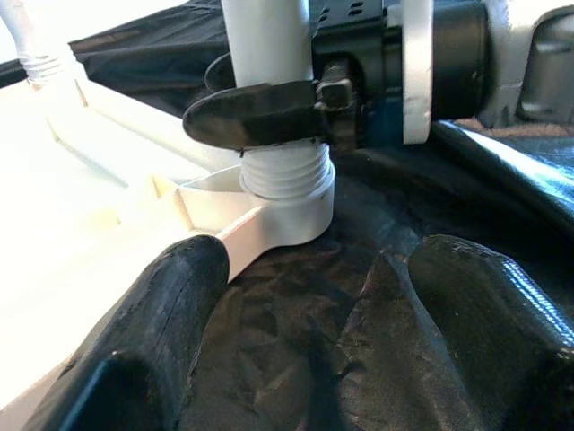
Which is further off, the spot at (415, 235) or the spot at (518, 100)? I'd go with the spot at (415, 235).
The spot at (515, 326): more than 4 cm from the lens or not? Yes.
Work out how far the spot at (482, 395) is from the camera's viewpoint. Depth: 7.0 cm.
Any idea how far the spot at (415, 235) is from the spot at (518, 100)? Roughly 9.3 cm.
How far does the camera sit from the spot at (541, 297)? 6.5 cm.
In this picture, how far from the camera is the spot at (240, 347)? Roughly 17.5 cm from the viewpoint.
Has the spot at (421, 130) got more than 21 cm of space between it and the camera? No.
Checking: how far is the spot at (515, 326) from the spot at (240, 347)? It comes to 13.6 cm.
